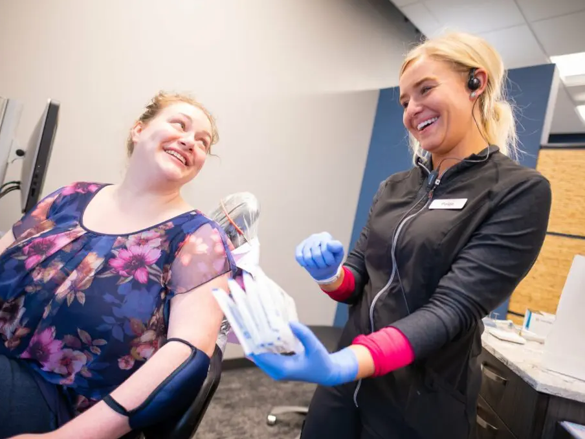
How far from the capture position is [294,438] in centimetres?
206

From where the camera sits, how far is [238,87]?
2548 mm

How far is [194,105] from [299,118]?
181cm

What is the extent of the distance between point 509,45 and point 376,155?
63.1 inches

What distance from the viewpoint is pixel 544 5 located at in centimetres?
281

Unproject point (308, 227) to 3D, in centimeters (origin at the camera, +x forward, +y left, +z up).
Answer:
(309, -13, -7)

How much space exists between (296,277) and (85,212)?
2125mm

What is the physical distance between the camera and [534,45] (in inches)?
130

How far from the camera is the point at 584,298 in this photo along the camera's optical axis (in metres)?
1.05

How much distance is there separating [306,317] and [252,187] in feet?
4.11

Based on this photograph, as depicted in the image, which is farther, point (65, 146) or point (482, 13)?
point (482, 13)

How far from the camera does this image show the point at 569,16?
112 inches

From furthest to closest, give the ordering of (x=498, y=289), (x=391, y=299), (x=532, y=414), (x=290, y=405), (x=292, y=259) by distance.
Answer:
(x=292, y=259) > (x=290, y=405) > (x=532, y=414) > (x=391, y=299) > (x=498, y=289)

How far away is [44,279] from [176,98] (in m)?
0.65

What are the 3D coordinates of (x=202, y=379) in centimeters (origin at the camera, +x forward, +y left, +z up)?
(83, 20, -35)

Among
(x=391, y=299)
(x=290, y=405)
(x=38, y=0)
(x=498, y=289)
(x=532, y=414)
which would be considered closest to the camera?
(x=498, y=289)

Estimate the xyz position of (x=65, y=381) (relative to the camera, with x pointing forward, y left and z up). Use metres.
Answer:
(0.88, 0.52, -0.37)

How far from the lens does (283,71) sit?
2.80m

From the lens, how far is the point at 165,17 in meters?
2.20

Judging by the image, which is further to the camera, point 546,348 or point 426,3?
point 426,3

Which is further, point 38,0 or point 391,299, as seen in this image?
point 38,0

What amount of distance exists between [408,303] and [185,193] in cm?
187

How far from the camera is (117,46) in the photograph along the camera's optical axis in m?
2.06
